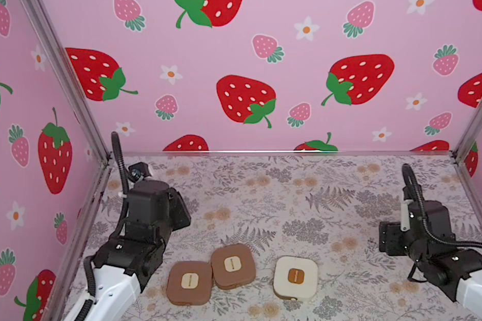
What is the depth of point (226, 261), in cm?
95.8
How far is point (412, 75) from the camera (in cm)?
105.2
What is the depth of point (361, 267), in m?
0.976
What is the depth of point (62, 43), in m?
0.967
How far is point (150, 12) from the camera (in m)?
0.916
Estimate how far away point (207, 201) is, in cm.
111.5
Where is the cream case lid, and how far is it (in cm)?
(296, 277), 92.6 cm
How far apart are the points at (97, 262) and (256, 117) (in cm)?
73.2
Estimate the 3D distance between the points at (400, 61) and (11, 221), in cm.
104.2
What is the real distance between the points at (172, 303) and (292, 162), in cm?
57.2
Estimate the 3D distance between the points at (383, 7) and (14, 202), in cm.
97.0
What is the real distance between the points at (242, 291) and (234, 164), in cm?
43.6
